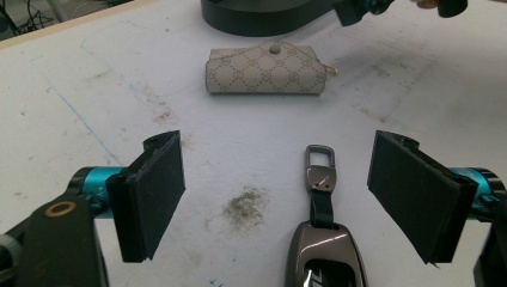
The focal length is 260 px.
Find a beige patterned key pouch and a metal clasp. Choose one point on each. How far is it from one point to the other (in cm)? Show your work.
Beige patterned key pouch: at (275, 68), depth ≈ 23.2 cm
Metal clasp: at (321, 175), depth ≈ 18.0 cm
Offset across the image ≈ 9.3 cm
Depth offset = 23.2 − 18.0 = 5.2 cm
Total distance = √(offset across the image² + depth offset²) = √(9.3² + 5.2²) = 10.7 cm
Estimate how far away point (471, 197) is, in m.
0.066
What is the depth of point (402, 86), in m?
0.260
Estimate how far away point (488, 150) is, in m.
0.207
